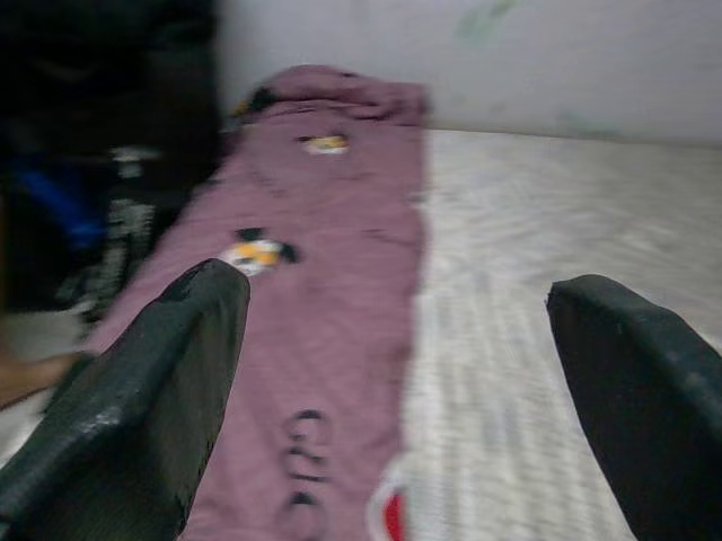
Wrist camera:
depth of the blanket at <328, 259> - 72.6 cm.
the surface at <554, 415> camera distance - 53.5 cm.
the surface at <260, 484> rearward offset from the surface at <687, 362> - 36.2 cm.
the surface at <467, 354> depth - 60.8 cm.
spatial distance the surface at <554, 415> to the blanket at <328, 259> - 38.1 cm.
